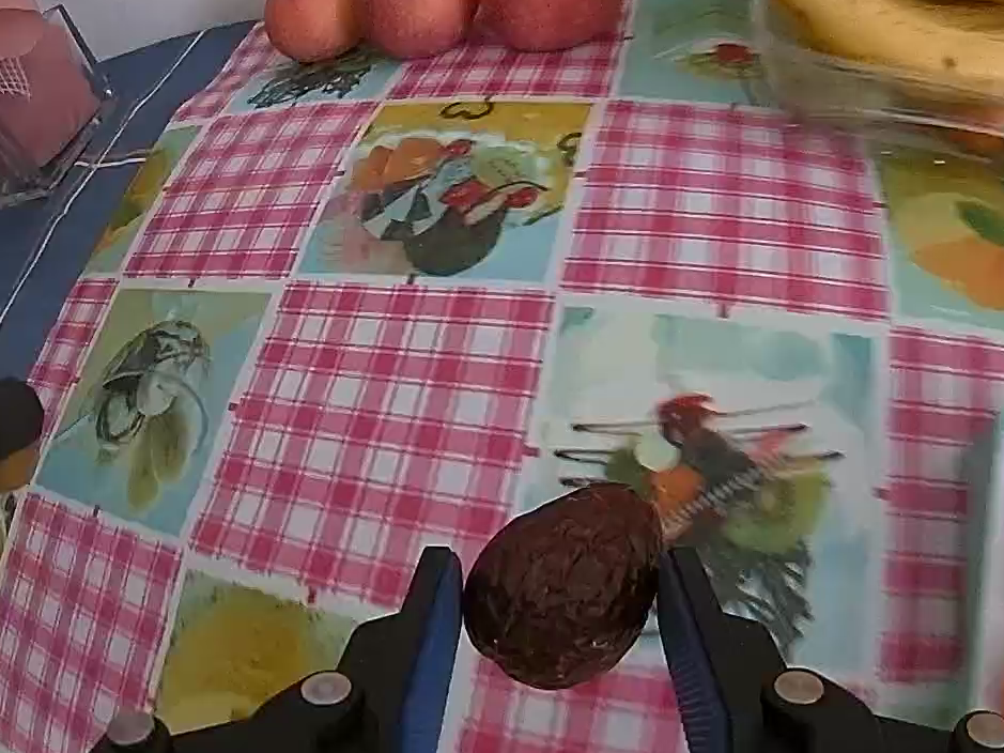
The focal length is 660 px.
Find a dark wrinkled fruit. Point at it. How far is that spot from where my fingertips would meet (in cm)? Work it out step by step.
Where the fingertips would meet: at (558, 578), depth: about 12.9 cm
Dark wrinkled fruit: at (558, 596), depth: about 10.6 cm
Ahead = object depth - fingertip depth = 10.6 - 12.9 = -2.3 cm
Right of the fingertips: about 0.0 cm
Down from the fingertips: about -0.3 cm
Straight-line distance = sqrt(ahead^2 + right^2 + down^2) = sqrt((-2.3)^2 + 0.0^2 + (-0.3)^2) = 2.3 cm
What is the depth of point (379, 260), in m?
0.248
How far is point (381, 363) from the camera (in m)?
0.229
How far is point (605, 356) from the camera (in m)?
0.214
